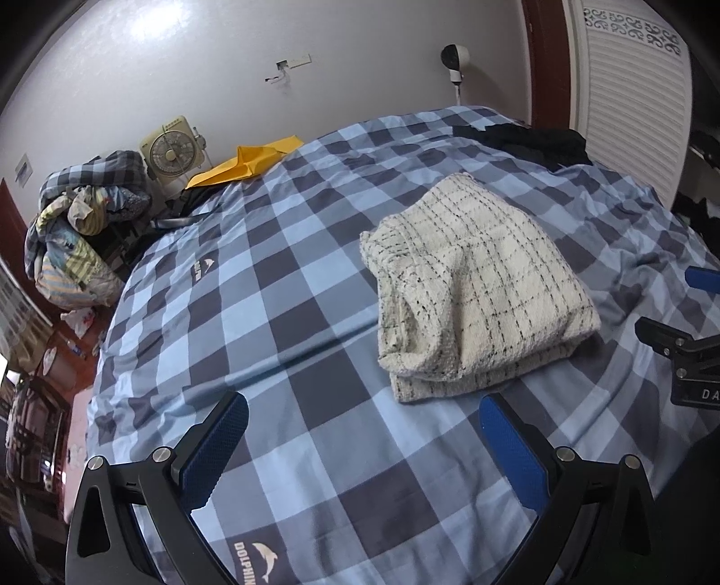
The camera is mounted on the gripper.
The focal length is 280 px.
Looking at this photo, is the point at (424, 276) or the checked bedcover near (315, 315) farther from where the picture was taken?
the checked bedcover near (315, 315)
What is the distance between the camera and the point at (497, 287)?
10.3 in
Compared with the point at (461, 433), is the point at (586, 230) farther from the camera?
yes
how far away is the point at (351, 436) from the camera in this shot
10.5 in
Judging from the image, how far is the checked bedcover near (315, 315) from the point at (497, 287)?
9.4 in
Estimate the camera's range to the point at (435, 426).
10.1 in
